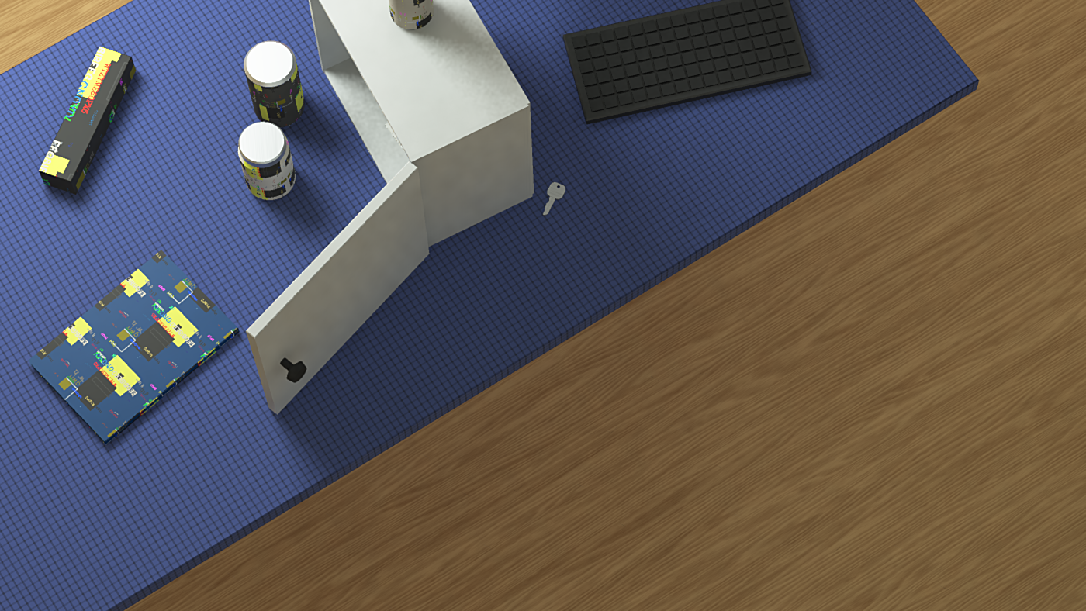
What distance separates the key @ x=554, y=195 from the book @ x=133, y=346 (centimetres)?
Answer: Somewhere around 56 cm.
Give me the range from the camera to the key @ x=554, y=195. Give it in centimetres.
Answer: Approximately 353 cm.
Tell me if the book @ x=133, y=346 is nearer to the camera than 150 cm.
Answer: no
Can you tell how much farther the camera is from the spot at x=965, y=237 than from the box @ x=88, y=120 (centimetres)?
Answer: 70 cm farther.
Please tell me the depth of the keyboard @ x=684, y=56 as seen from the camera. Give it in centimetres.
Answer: The camera is 359 cm from the keyboard @ x=684, y=56.
